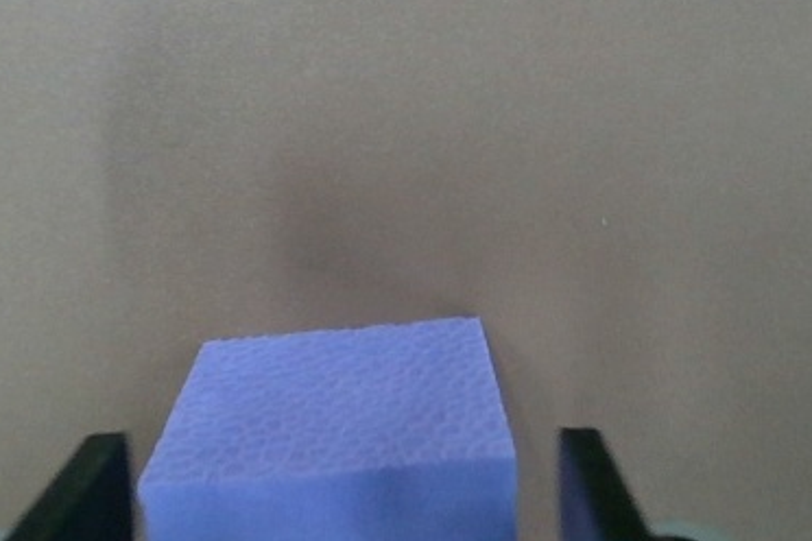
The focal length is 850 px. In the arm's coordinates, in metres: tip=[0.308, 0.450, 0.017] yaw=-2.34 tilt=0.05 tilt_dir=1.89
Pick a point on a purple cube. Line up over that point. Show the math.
Purple cube: at (337, 505)
Spot straight below the gripper: (344, 454)
Gap right in the picture ≈ 0.002 m
Gap up in the picture ≈ 0.013 m (as if seen from straight overhead; perspective puts the point's pixel below the landing spot)
Picture right, in the arm's axes = (cos(yaw), sin(yaw)) = (cos(-2.34), sin(-2.34)) = (-0.696, -0.718)
Picture up, in the arm's axes = (-sin(yaw), cos(yaw)) = (0.718, -0.696)
Move = gap right × picture right + gap up × picture up = 0.002 × (-0.696, -0.718) + 0.013 × (0.718, -0.696) = (0.008, -0.010) m
New position = tip + move = (0.308, 0.450) + (0.008, -0.010) = (0.316, 0.440) m
Distance to move = √(0.008² + (-0.010)²) = 0.013 m
Lined up before the move (within 0.02 m)? 0.013 < 0.02, so yes
